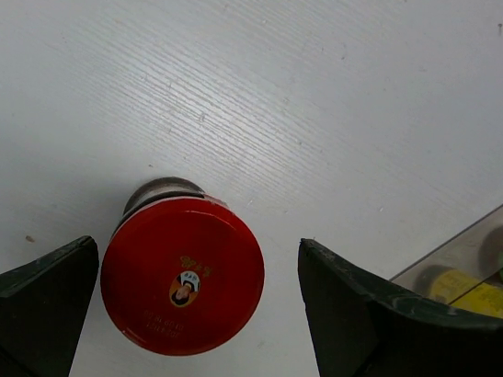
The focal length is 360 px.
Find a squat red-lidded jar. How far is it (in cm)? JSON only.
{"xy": [184, 272], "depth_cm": 14.2}
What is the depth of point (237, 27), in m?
0.260
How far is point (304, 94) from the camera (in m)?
0.275
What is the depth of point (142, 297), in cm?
14.1
